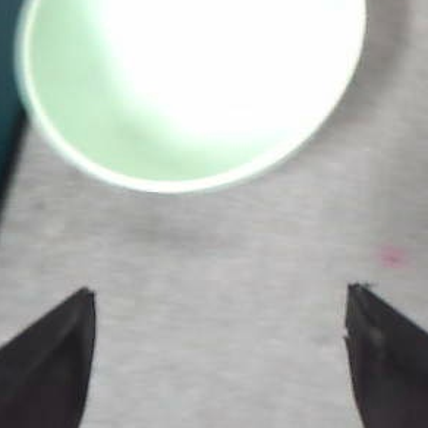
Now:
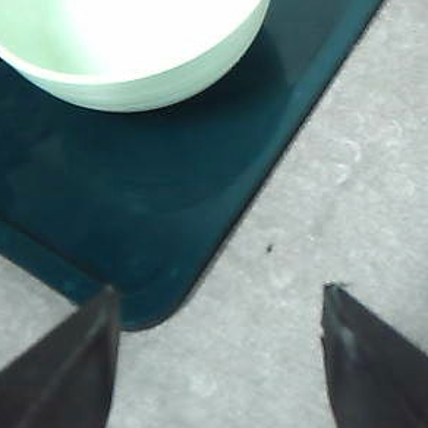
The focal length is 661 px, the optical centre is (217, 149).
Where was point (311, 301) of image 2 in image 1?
[84, 236]
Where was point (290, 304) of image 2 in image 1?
[68, 246]
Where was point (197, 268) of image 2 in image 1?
out of view
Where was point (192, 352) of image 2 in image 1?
out of view
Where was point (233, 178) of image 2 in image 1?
out of view
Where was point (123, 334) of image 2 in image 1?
out of view
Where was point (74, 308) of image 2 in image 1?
out of view
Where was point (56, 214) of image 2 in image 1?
out of view
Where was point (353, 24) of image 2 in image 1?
out of view
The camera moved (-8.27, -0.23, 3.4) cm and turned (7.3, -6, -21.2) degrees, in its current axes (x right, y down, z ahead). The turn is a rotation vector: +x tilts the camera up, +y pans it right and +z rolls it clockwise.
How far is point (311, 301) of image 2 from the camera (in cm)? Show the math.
In image 1: (84, 236)
Lens distortion: small
Without the rotation = (84, 236) rotated by (-7.3, 6, 21.2) degrees = (114, 277)
Parallax in x = 114 - 311 = -197 px
Pixels from centre = 114 - 217 = -103 px
Depth = (focal length · move right - pixels from centre · move ahead) / parallax = (661 · (-8.27) - (-103) · 3.4) / (-197) = (-5466.47 - (-350.2)) / (-197) = -5116.27 / (-197) = 26.0 cm
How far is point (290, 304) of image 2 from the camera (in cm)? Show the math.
In image 1: (68, 246)
Lens distortion: small
Without the rotation = (68, 246) rotated by (-7.3, 6, 21.2) degrees = (95, 281)
Parallax in x = 95 - 290 = -195 px
Pixels from centre = 95 - 217 = -122 px
Depth = (focal length · move right - pixels from centre · move ahead) / parallax = (661 · (-8.27) - (-122) · 3.4) / (-195) = (-5466.47 - (-414.8)) / (-195) = -5051.67 / (-195) = 25.9 cm
